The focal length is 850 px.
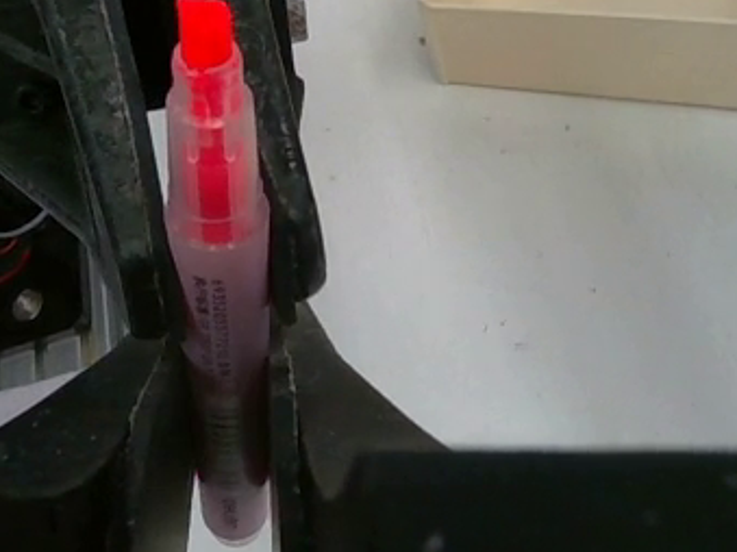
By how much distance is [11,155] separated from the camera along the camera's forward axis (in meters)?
0.139

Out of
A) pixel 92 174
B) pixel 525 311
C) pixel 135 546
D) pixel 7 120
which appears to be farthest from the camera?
pixel 525 311

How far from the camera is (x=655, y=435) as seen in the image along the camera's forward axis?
39.9 cm

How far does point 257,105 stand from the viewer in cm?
10.0

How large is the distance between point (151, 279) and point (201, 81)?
0.088 ft

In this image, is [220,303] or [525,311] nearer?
[220,303]

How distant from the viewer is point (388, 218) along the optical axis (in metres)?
0.471

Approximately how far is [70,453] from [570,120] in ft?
1.416

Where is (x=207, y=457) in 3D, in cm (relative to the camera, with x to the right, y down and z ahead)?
(-2.3, 2.5, 12.0)

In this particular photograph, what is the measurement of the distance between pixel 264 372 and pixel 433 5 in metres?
0.357

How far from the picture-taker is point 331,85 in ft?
1.692

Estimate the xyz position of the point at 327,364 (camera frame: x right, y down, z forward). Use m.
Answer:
(-0.005, 0.010, 0.103)

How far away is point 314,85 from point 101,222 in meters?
0.437

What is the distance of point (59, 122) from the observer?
0.143 metres

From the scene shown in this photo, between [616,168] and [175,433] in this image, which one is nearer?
[175,433]

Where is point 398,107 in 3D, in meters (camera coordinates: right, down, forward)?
(0.017, -0.099, 0.498)

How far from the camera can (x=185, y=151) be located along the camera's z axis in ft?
0.275

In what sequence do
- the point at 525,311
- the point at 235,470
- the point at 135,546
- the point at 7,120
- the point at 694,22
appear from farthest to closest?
the point at 525,311 > the point at 694,22 > the point at 7,120 > the point at 235,470 > the point at 135,546

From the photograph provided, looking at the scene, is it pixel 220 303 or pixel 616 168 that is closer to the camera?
pixel 220 303

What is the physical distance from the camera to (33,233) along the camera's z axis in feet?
1.663

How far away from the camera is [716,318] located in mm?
413

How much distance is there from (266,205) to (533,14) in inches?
14.03

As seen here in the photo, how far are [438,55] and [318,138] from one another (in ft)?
0.280
